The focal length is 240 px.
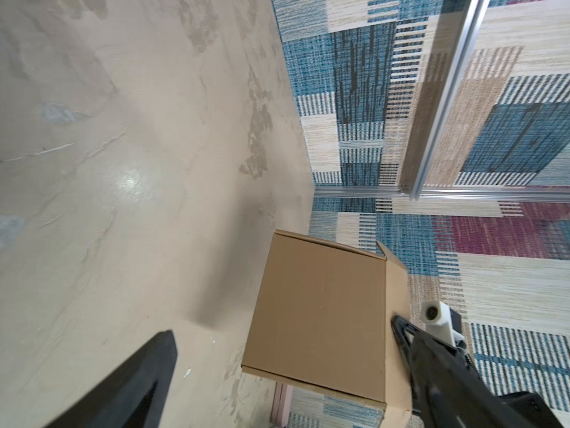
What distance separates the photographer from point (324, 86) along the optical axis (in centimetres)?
64.6

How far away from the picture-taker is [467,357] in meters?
0.308

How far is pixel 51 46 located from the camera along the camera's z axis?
15.3cm

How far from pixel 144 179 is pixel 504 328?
3.005 ft

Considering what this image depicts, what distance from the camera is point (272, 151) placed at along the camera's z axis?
0.513 metres

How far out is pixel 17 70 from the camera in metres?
0.139

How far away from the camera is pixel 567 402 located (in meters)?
0.567

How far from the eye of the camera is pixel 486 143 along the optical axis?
67.7 cm

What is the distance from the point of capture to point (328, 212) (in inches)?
37.88

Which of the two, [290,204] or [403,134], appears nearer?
[290,204]

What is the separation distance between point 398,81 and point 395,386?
24.14 inches

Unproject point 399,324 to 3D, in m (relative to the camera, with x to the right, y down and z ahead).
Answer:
(0.133, 0.121, 0.281)

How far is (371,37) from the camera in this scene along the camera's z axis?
0.527m

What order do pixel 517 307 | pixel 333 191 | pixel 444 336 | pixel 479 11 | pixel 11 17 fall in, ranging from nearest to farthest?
pixel 11 17
pixel 444 336
pixel 479 11
pixel 517 307
pixel 333 191

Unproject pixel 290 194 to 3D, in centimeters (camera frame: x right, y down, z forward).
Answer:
(1.5, -5.0, 65.1)

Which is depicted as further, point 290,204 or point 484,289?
point 484,289

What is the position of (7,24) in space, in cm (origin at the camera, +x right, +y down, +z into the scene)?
(-15.1, -9.7, 13.5)

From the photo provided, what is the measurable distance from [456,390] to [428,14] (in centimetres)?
63.3

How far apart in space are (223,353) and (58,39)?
35.5cm

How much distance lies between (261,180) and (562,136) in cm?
80.0

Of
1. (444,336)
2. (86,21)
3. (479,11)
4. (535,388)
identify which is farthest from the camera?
(535,388)

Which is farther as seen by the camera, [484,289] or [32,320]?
[484,289]

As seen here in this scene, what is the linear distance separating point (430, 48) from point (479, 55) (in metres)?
0.102
